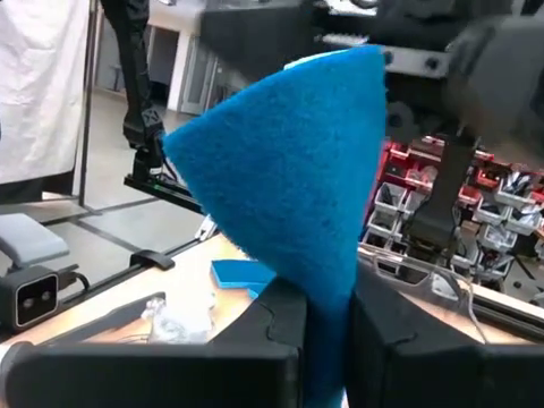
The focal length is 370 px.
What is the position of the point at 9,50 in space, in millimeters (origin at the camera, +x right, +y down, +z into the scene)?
(-1371, -803, 1909)

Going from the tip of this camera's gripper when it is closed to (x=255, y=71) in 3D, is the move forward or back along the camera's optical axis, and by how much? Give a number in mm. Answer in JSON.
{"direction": "forward", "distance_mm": 40}

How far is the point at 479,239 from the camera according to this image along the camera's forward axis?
1909mm

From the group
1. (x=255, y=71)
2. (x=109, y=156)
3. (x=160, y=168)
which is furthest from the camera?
(x=109, y=156)

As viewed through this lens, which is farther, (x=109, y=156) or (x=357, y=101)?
(x=109, y=156)

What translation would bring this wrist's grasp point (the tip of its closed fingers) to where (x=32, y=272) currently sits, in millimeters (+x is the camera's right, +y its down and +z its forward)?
(-248, 48, 250)

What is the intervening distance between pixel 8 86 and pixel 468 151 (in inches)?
89.78

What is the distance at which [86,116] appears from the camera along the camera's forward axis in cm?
242.6

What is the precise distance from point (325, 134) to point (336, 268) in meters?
0.029

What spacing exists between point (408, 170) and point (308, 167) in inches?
88.35

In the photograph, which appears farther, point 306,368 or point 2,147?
point 2,147

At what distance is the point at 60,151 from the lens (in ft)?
7.636

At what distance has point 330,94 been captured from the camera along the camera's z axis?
70 millimetres

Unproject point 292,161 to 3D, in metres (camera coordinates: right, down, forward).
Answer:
(0.004, -0.008, 0.072)

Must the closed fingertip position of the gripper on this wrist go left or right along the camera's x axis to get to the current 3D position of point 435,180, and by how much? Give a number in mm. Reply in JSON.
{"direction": "right", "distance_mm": 257}

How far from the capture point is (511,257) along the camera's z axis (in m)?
1.907

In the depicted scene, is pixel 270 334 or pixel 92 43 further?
pixel 92 43

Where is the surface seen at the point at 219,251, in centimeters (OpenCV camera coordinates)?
(-8.9, 8.0, 62.3)

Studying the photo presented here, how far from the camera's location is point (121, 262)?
6.737 feet

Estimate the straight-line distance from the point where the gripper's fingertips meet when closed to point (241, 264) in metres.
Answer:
0.475

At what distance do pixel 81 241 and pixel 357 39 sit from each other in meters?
2.322

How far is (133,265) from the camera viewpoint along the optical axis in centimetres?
51.5

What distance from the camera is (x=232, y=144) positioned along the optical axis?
7.1 cm

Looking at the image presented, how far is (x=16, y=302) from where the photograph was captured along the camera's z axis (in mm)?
334

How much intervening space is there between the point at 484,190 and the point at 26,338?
2070 mm

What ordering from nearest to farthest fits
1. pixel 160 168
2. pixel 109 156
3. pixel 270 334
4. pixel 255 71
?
pixel 270 334, pixel 255 71, pixel 160 168, pixel 109 156
